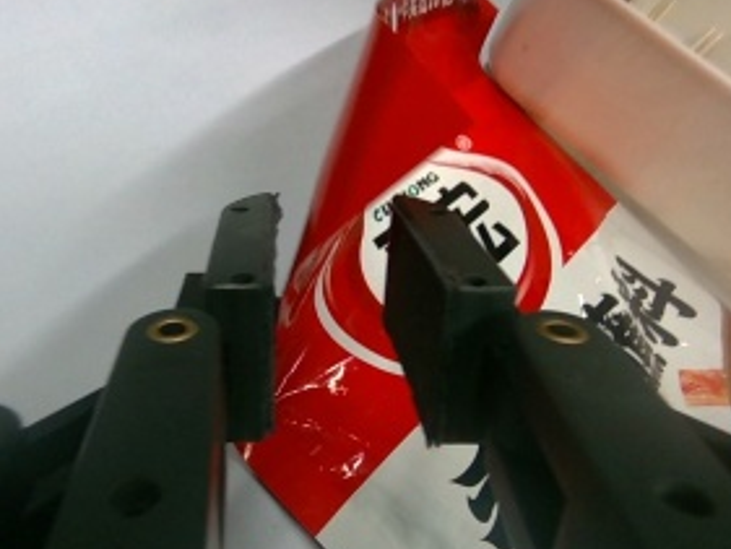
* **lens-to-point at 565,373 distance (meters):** 0.072
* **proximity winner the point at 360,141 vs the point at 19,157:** point at 19,157
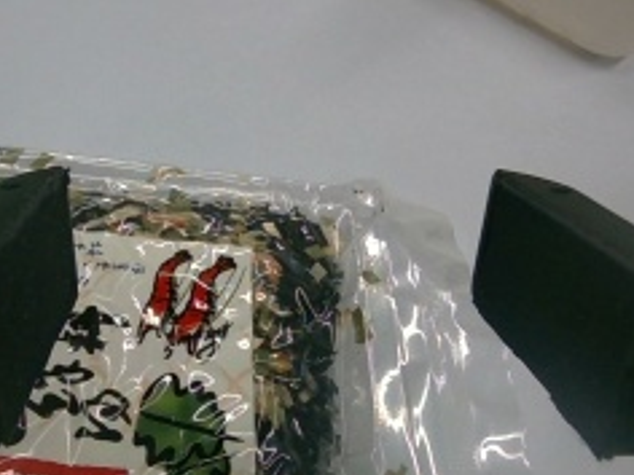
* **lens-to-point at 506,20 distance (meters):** 0.385
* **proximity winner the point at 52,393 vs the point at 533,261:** point at 533,261
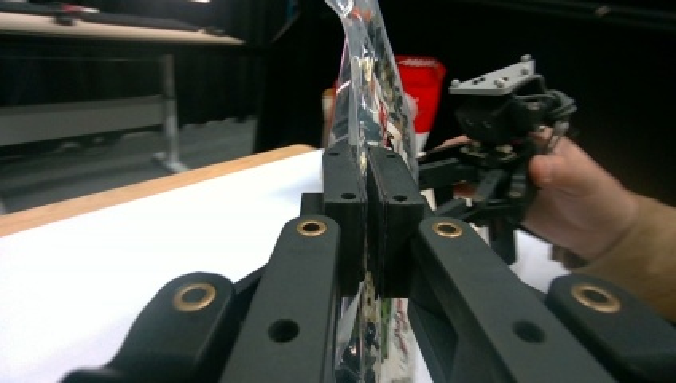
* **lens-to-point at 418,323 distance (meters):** 0.083
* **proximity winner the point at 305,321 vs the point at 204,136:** point at 305,321
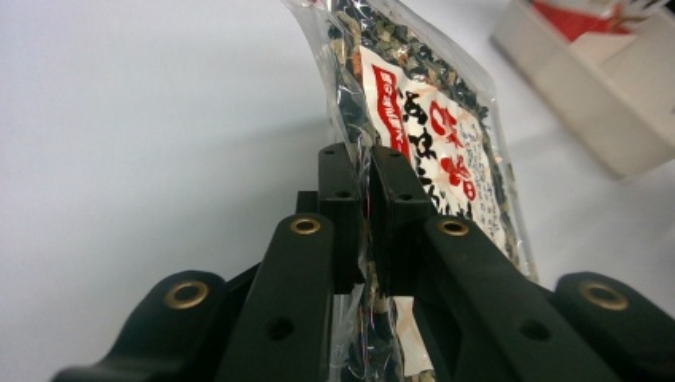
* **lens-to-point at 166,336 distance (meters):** 0.051
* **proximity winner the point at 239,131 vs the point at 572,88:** point at 239,131
